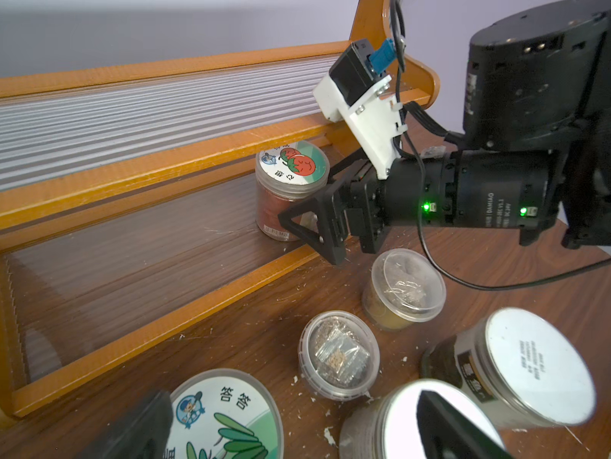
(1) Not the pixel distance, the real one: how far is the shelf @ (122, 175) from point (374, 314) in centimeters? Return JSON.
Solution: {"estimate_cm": 26.7}
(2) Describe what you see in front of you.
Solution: A black robot arm reaches in from the right, with its gripper at a jar with a red picture on its lid, beside a wooden rack with a slatted upper section. Several other round containers, some with white lids and one with a green plant picture, stand on a brown wood-grain surface in the foreground. A plain pale wall is behind the rack.
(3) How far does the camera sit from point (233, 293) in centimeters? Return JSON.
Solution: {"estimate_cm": 27.3}
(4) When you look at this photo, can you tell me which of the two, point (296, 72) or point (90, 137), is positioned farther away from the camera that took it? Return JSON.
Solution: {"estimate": "point (296, 72)"}
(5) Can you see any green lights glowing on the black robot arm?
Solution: Yes, small green lights are glowing on the arm.
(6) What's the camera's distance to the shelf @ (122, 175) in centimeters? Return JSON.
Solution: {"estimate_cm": 15.8}
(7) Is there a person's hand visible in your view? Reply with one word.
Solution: No
